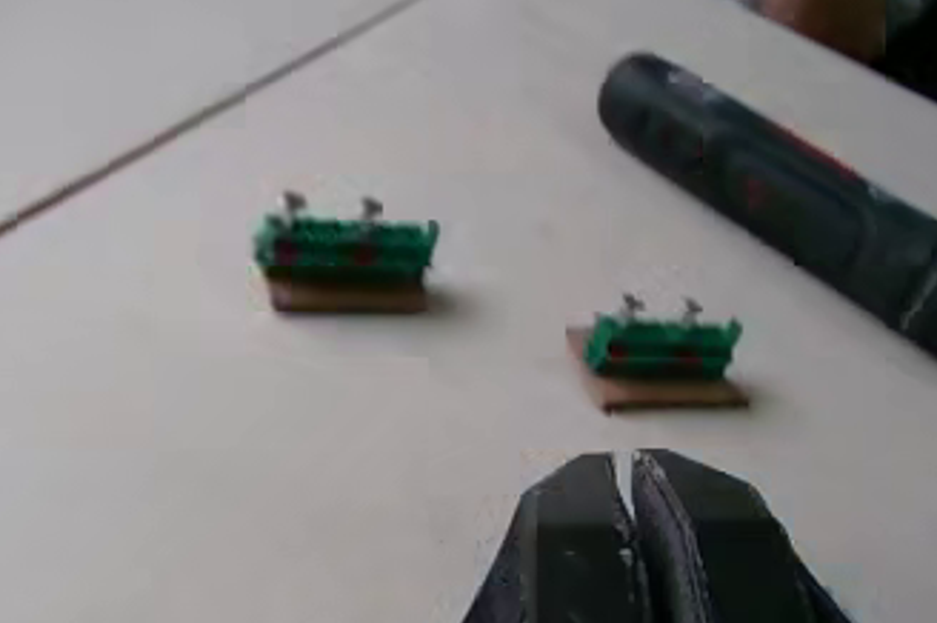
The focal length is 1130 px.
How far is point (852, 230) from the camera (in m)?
0.373
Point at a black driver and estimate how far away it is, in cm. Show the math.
Pixel: (821, 250)
Edge pixels: (866, 310), (923, 214)
Apparent size = √((923 - 866)² + (310 - 214)²) = 112 px
Real size ≈ 3.7 cm
Distance = focal length × real size / apparent size = 1130 × 3.7 / 112 = 37.3 cm
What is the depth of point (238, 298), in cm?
28.7
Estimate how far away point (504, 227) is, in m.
0.356
